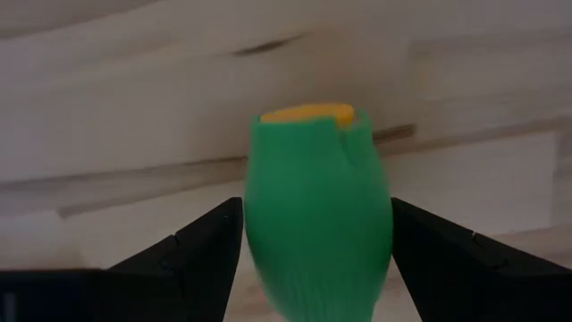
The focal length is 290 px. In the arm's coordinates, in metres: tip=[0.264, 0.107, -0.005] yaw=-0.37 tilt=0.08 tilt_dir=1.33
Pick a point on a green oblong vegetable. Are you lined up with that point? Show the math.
Green oblong vegetable: pixel (317, 215)
Spot straight below the gripper: (314, 214)
Error right in the image ~ -0.001 m
Error up in the image ~ 0.011 m
Image right, in the arm's axes = (cos(yaw), sin(yaw)) = (cos(-0.37), sin(-0.37)) = (0.932, -0.362)
Image up, in the arm's axes = (-sin(yaw), cos(yaw)) = (0.362, 0.932)
Move = error right * image right + error up * image up = -0.001 * (0.932, -0.362) + 0.011 * (0.362, 0.932) = (0.003, 0.011) m
New position = tip + move = (0.264, 0.107) + (0.003, 0.011) = (0.267, 0.118) m
Length of the move = sqrt(0.003**2 + 0.011**2) = 0.011 m
Lined up (within 0.02 m)? 0.011 < 0.02, so yes
